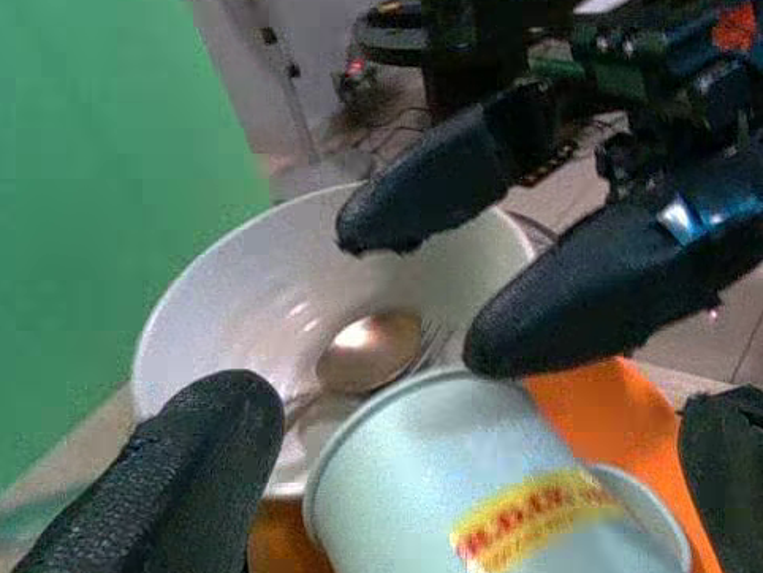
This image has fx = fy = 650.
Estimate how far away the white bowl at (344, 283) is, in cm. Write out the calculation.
True span ~ 16.4 cm
Opposite edges: (143, 332), (528, 240)
Span in pixels = sqrt((528 - 143)**2 + (332 - 240)**2) = 396 px
Depth = focal length * true span / span in pixels = 650 * 16.4 / 396 = 26.9 cm
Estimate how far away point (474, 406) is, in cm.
18.5
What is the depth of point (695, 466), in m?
0.096
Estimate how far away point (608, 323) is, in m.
0.123
